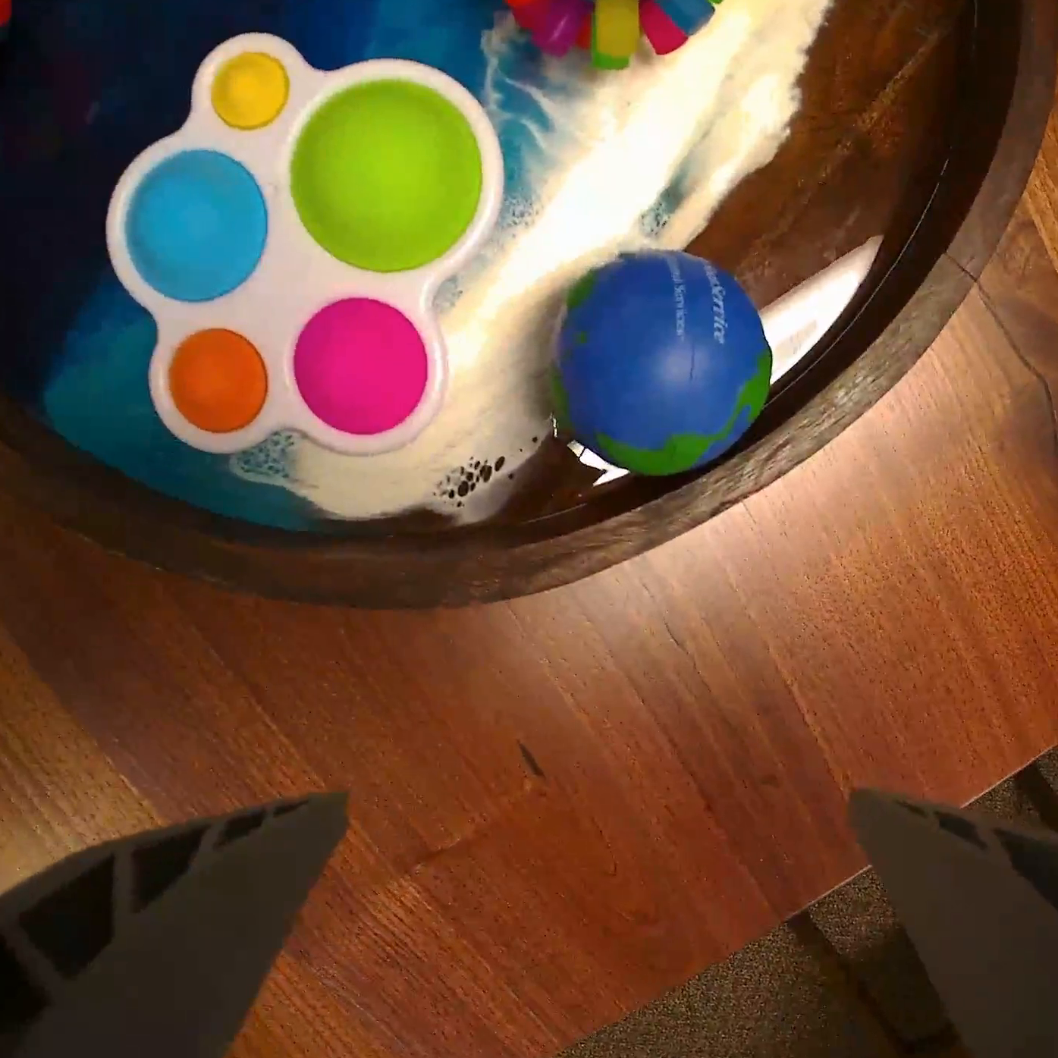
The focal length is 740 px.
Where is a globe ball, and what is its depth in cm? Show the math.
Position in the image: (661, 362)
Endpoints: (656, 475), (671, 252)
Size in the image = sqrt((671 - 656)**2 + (475 - 252)**2) = 224 px
Physical size ~ 6.0 cm
Depth = focal length * physical size / size in the image = 740 * 6.0 / 224 = 19.8 cm
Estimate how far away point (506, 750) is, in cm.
29.3
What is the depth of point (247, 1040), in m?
0.318
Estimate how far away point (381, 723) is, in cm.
28.6
